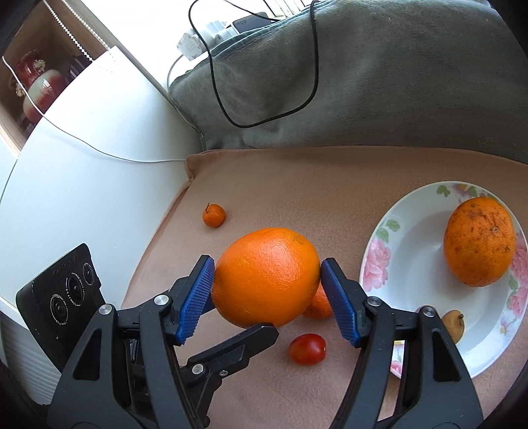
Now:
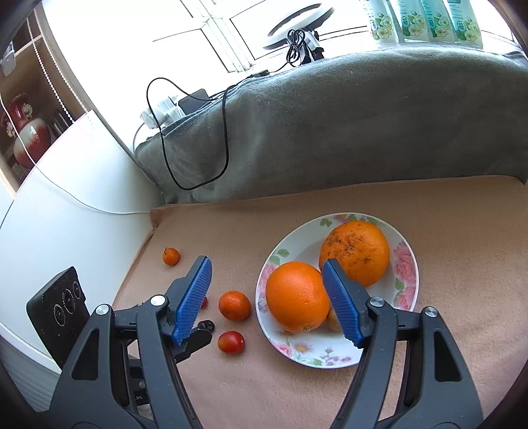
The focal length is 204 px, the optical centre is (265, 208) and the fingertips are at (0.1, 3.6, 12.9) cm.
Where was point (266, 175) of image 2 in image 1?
[368, 115]
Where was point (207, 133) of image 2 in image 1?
[283, 51]
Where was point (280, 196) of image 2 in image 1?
[373, 147]
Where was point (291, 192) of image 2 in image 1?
[391, 144]
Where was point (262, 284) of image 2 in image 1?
[368, 267]
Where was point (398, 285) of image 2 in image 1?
[512, 284]
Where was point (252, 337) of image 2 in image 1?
[337, 342]
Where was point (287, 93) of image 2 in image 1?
[415, 14]
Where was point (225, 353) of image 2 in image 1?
[297, 362]
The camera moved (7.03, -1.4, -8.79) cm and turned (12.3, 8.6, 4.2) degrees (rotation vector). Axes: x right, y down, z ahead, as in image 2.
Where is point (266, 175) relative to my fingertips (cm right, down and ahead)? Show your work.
Same point in image 1: (368, 115)
Lens distortion: too large to triangulate
Estimated depth: about 29.3 cm
Right of the camera = (x - centre x) * depth / focal length = (266 - 265) * 29.3 / 204 = 0.1 cm
Down from the camera = (y - centre y) * depth / focal length = (175 - 208) * 29.3 / 204 = -4.7 cm
From the fingertips = (right, down, depth) - fingertips = (0.1, -4.7, 29.3) - (0.1, 3.6, 12.9) = (0.0, -8.3, 16.4) cm
Between the fingers? no
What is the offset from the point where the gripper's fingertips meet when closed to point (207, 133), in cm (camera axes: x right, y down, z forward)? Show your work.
Same point in image 1: (283, 51)
Lens distortion: too large to triangulate
Estimated depth: about 29.2 cm
Right of the camera: about -8.9 cm
Down from the camera: about -11.7 cm
From the fingertips = (right, down, depth) - fingertips = (-8.9, -11.7, 29.2) - (0.1, 3.6, 12.9) = (-9.0, -15.3, 16.3) cm
Between the fingers? no
